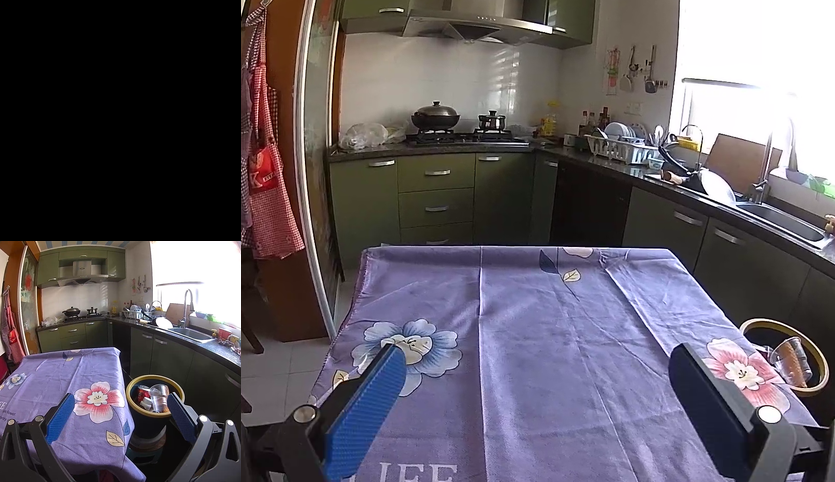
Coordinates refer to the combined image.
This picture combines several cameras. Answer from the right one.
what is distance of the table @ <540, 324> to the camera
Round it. around 0.44 metres
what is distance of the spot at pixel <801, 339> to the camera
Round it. around 0.50 metres
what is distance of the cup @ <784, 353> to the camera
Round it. around 0.47 metres
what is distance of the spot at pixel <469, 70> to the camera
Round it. around 2.09 metres
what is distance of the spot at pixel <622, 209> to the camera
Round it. around 1.37 metres
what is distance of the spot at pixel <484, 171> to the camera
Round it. around 1.91 metres
